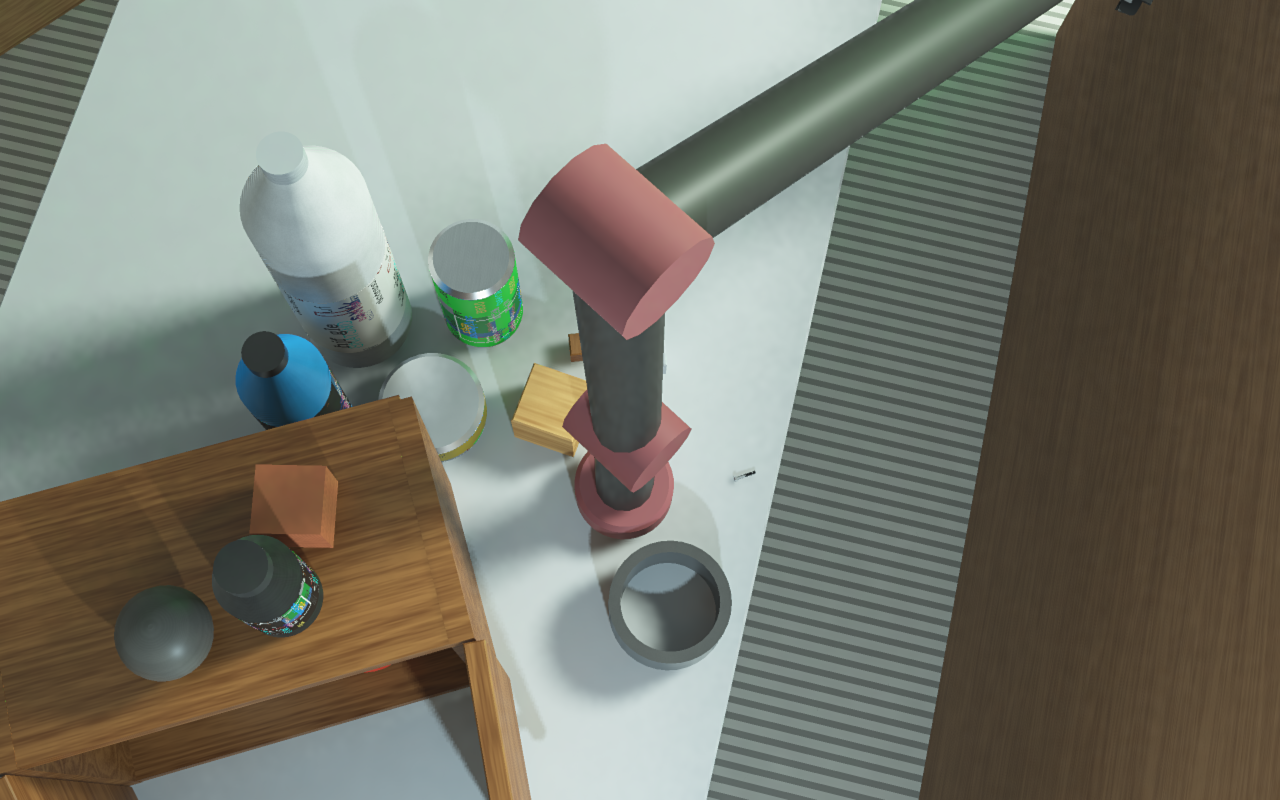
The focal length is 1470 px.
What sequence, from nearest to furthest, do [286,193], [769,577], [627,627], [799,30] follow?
[286,193], [627,627], [799,30], [769,577]

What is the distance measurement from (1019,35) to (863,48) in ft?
4.69

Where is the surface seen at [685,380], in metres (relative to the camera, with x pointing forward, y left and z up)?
(1.221, -0.038, 0.016)

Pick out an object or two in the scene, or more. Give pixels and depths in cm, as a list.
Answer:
- ball [163, 633]: 85.2 cm
- block [295, 504]: 88.8 cm

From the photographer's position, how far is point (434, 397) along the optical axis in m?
1.18

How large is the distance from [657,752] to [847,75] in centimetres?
59.6

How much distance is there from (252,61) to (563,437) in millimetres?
454

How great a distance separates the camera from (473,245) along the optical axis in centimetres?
111.9

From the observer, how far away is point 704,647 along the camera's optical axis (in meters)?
1.11

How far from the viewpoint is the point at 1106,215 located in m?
1.53

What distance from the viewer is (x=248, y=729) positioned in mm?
1119

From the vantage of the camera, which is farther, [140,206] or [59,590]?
[140,206]

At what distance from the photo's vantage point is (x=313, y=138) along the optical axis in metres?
1.27

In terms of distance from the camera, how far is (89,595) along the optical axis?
913mm

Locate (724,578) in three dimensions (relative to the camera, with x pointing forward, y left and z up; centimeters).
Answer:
(112.6, -6.5, -13.6)

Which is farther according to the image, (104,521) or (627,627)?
(627,627)

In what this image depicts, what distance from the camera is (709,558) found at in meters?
1.13

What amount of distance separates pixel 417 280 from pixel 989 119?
3.554 feet
